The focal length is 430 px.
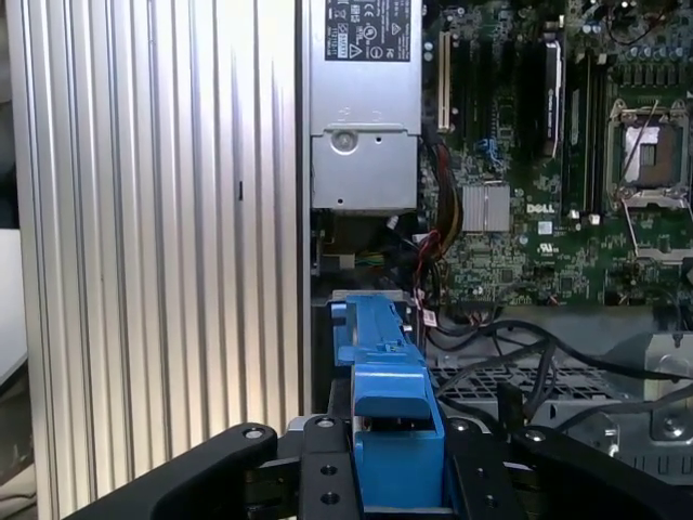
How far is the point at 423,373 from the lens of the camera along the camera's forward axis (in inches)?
4.66

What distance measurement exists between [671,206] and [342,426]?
1.426 feet

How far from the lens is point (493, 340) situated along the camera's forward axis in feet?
1.399

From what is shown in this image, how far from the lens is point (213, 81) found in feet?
1.420

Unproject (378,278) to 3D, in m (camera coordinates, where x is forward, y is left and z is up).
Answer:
(0.352, -0.026, -0.011)

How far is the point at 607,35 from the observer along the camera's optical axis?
397 millimetres

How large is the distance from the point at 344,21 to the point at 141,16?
28.6cm

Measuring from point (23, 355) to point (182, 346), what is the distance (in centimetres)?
24.1

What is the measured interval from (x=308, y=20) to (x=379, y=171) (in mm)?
100

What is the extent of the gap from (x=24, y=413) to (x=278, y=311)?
32.2 centimetres

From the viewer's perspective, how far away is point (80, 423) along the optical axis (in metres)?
0.449

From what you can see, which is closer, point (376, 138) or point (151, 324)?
point (376, 138)

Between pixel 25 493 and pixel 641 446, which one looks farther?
pixel 25 493

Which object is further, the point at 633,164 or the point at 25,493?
the point at 25,493

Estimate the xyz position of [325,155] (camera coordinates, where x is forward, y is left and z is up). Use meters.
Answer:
(0.263, 0.013, 0.068)

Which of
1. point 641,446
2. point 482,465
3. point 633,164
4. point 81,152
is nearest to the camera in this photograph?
point 482,465

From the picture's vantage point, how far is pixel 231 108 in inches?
17.13

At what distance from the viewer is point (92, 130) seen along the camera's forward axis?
1.444ft

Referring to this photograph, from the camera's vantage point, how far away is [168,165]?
439 millimetres

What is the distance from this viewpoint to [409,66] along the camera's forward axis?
0.849 feet

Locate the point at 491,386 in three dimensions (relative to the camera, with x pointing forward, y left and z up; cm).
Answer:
(38.2, -13.0, -10.7)

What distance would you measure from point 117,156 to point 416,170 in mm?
337

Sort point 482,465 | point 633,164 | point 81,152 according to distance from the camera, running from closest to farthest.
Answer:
point 482,465 < point 633,164 < point 81,152
